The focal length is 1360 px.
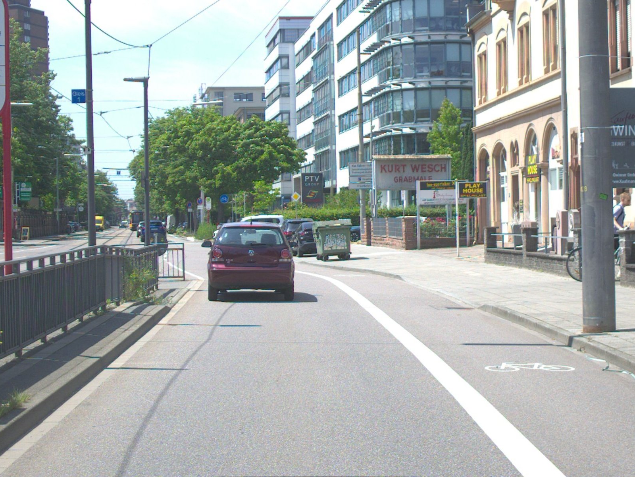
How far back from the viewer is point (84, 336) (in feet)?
51.7

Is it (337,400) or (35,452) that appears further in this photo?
(337,400)

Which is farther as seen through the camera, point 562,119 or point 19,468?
point 562,119

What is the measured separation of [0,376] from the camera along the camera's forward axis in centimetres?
1173

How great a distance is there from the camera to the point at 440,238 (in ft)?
190

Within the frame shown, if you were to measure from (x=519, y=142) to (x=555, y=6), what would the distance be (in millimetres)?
7414

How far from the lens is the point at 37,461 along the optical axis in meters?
8.53

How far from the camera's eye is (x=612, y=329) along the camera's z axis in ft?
54.0

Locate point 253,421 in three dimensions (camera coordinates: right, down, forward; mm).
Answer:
(-485, 1376, 10290)

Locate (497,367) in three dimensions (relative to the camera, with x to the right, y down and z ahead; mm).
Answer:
(1854, 1319, 14012)

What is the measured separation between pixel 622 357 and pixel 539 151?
34.5 m

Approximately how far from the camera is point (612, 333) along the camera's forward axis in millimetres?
16459

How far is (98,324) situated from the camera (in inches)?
682

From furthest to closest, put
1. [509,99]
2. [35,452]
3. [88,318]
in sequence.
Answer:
[509,99]
[88,318]
[35,452]

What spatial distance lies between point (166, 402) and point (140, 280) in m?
11.1

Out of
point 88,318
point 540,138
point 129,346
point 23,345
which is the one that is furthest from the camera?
point 540,138

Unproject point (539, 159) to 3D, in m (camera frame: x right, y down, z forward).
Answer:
(7.87, -2.76, 48.36)

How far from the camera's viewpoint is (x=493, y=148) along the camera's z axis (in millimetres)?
56480

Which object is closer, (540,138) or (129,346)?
(129,346)

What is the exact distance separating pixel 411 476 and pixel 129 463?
1.78 metres

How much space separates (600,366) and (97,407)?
18.7 ft

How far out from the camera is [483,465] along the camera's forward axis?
8568 mm

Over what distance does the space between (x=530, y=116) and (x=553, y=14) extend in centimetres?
471
